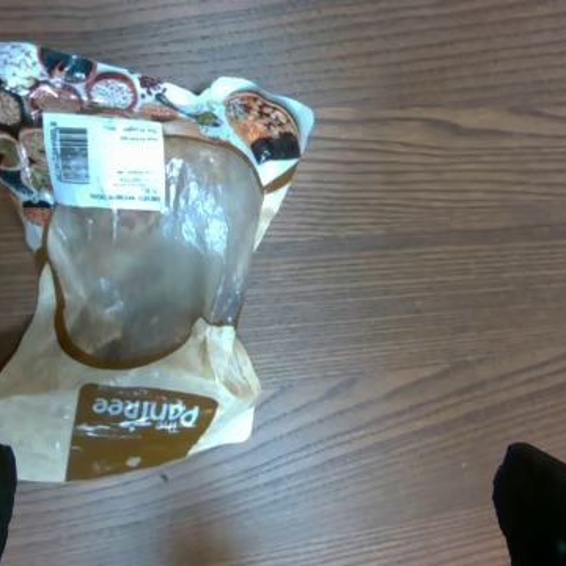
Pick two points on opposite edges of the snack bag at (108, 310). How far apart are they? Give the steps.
Actual span ≈ 20.8 cm
Opposite edges: (81, 478), (148, 75)
Apparent span = √((148 − 81)² + (478 − 75)²) = 409 px
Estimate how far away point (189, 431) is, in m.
0.272
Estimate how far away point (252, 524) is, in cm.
34.5
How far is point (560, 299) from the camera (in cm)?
35.4
